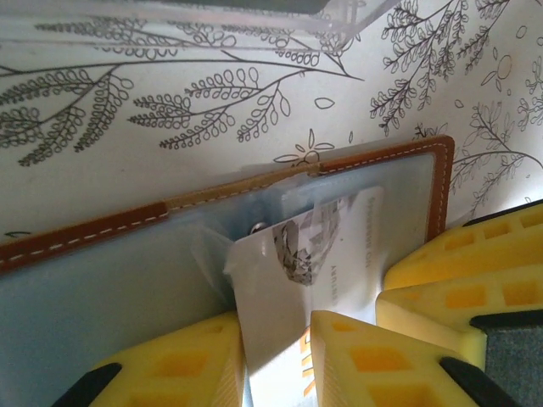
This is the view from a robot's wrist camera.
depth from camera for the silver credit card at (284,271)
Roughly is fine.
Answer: Roughly 0.09 meters
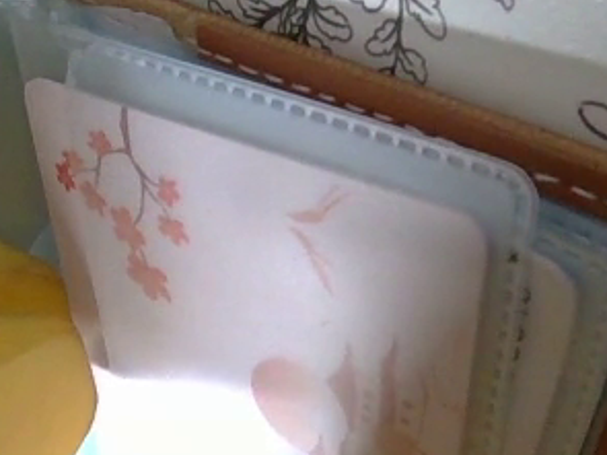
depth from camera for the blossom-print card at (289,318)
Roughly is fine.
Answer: Roughly 0.08 meters
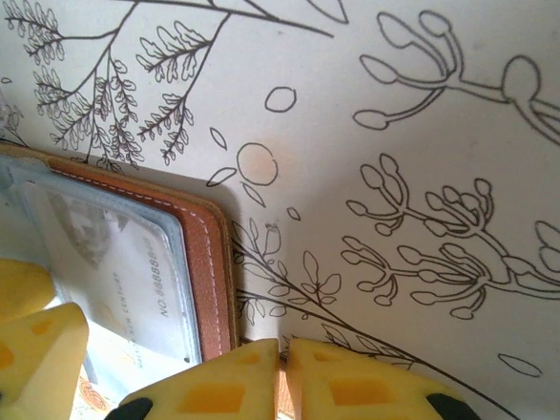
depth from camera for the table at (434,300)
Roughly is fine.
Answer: Roughly 0.07 meters
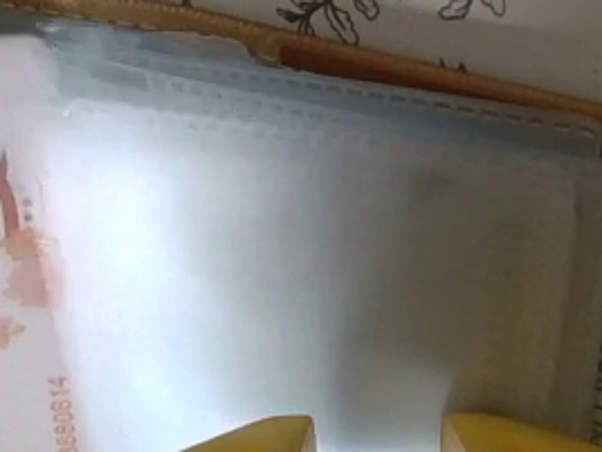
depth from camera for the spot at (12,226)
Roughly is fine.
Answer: Roughly 0.10 meters
